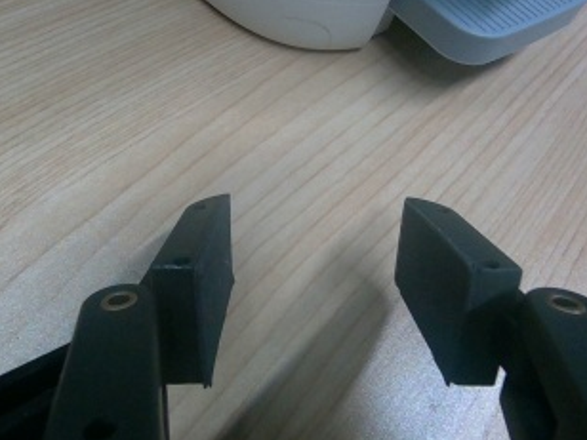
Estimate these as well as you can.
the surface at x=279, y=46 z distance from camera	14.9 centimetres
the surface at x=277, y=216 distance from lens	11.8 centimetres
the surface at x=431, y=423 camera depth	10.0 centimetres
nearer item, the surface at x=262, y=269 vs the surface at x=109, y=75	the surface at x=262, y=269
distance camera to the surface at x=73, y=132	11.9 centimetres
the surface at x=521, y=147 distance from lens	14.6 centimetres
